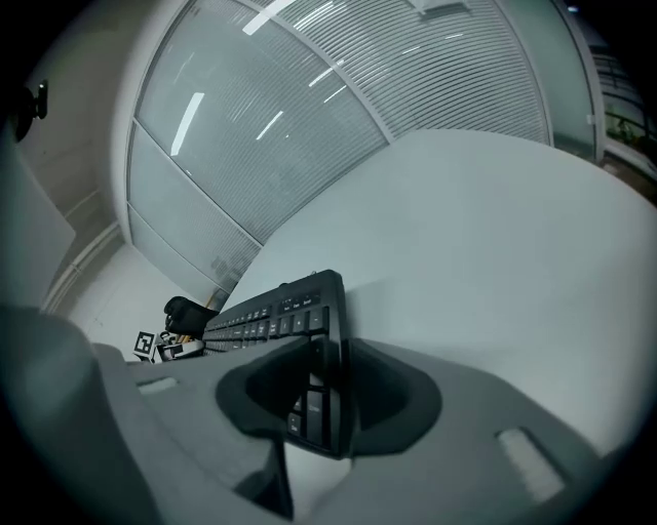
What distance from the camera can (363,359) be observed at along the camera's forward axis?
0.249 feet

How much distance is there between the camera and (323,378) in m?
0.086

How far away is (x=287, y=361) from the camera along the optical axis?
0.238ft

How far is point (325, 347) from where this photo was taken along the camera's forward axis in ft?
0.321

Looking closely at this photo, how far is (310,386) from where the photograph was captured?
0.290 ft

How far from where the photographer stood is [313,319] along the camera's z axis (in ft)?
0.359

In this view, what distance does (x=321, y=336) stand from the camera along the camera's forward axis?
0.336 ft

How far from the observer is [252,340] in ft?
0.425
